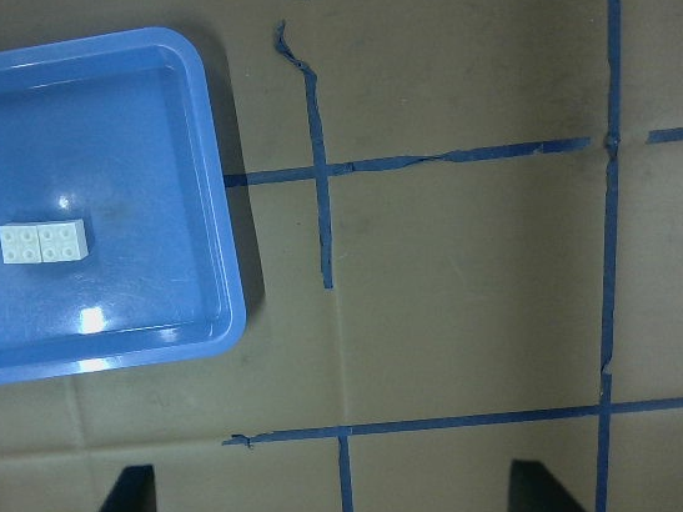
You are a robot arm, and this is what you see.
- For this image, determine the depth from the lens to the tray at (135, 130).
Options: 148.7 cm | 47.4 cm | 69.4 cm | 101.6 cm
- 47.4 cm
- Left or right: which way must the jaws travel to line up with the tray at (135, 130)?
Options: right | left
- left
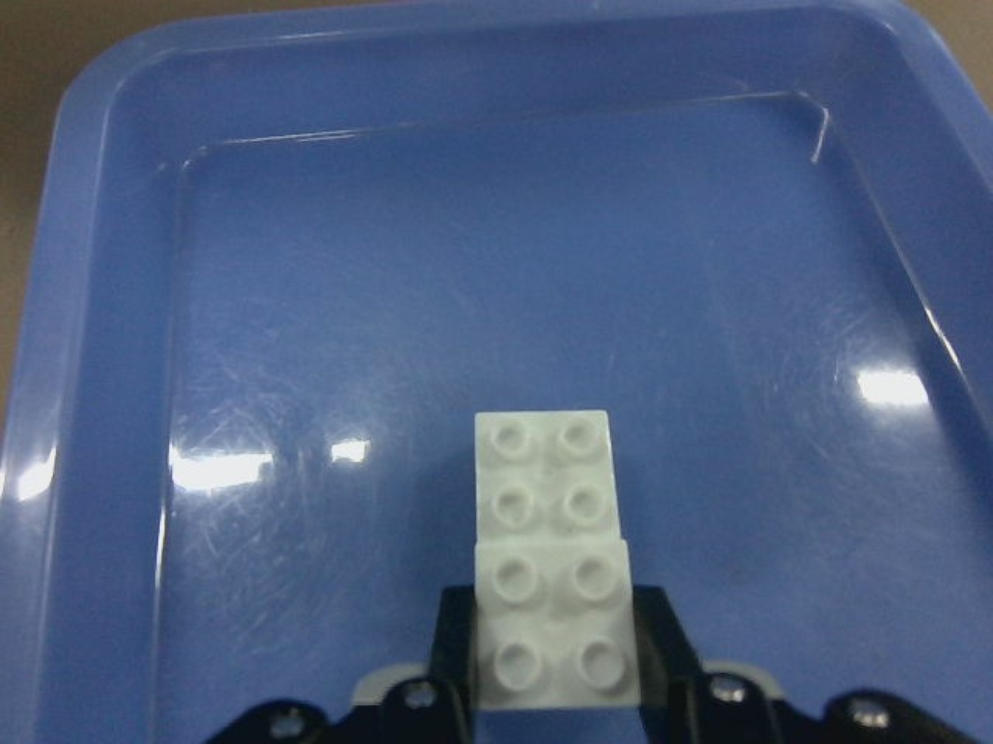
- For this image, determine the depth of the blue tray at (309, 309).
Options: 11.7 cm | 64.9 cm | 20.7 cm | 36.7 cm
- 20.7 cm
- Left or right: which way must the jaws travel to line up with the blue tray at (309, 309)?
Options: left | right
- left
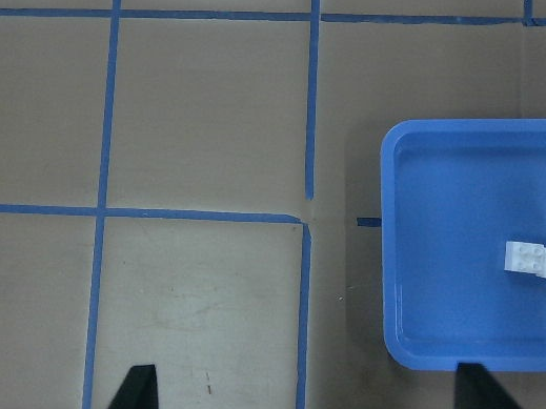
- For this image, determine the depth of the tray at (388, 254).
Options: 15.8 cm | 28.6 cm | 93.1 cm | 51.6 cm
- 51.6 cm
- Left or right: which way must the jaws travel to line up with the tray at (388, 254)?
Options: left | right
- right
